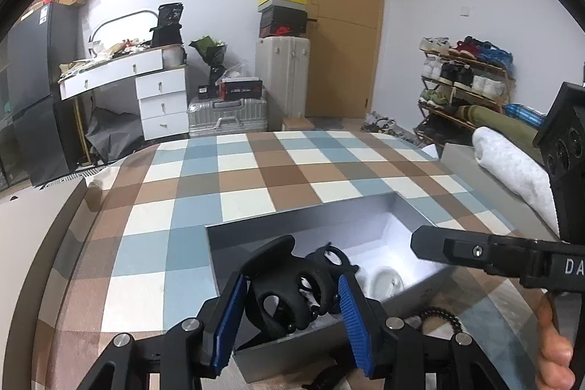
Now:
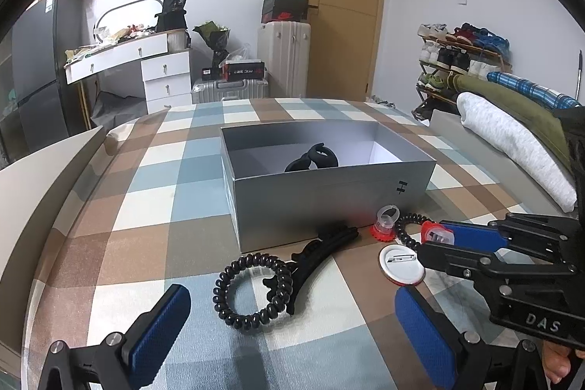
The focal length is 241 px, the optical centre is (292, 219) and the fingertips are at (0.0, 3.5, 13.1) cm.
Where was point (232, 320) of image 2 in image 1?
out of view
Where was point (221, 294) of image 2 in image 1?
out of view
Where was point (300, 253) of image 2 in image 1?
[311, 384]
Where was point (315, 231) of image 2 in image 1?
[326, 352]
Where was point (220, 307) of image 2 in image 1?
out of view
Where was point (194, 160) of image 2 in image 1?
[183, 232]
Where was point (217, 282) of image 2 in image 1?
out of view
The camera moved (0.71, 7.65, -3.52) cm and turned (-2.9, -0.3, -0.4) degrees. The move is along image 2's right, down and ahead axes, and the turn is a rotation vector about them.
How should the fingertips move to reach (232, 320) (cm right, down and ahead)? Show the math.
Same point in image 1: out of view, so can't triangulate
Estimated depth: about 12.9 cm
Right of the camera: about -3.5 cm
Down from the camera: about 5.9 cm
Offset = (right, down, depth) - fingertips = (-3.5, 5.9, 12.9) - (0.0, 3.5, 13.1) = (-3.5, 2.4, -0.2) cm
If I closed now, would that point be between the fingertips? no
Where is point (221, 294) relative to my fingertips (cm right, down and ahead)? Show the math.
Same point in image 1: out of view, so can't triangulate
Estimated depth: about 14.2 cm
Right of the camera: about -4.4 cm
Down from the camera: about 4.7 cm
Offset = (right, down, depth) - fingertips = (-4.4, 4.7, 14.2) - (0.0, 3.5, 13.1) = (-4.4, 1.2, 1.1) cm
If I closed now, would that point be between the fingertips? maybe
